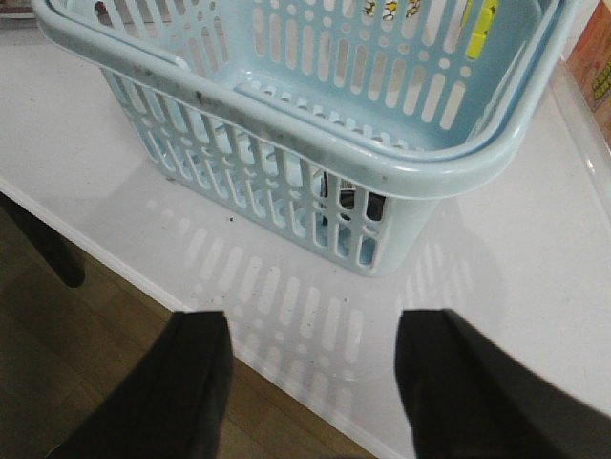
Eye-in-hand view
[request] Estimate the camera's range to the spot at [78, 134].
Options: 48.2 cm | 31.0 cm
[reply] 48.2 cm
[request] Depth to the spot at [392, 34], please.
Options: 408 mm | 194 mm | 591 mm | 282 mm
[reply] 408 mm
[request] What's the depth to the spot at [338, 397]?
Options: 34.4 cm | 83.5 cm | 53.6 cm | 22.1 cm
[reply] 34.4 cm
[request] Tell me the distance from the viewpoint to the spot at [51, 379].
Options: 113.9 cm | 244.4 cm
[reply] 113.9 cm
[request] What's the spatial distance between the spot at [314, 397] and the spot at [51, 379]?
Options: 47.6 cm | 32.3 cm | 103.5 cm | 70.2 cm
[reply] 103.5 cm
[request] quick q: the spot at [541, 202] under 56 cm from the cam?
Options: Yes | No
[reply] Yes
